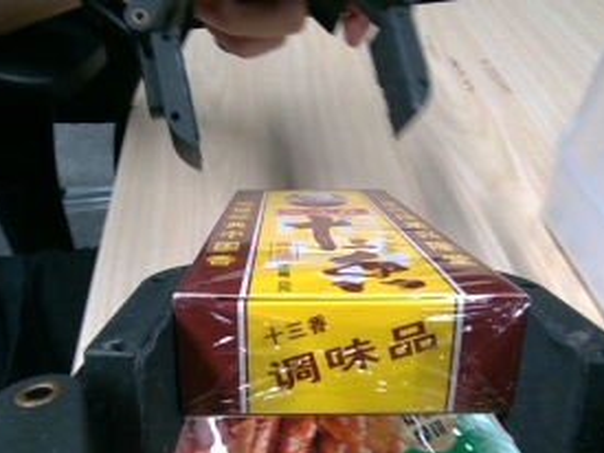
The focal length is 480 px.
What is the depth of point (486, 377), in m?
0.080
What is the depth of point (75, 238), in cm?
122.1
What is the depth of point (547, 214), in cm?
26.2
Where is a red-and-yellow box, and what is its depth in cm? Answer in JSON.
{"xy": [345, 317], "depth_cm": 7.6}
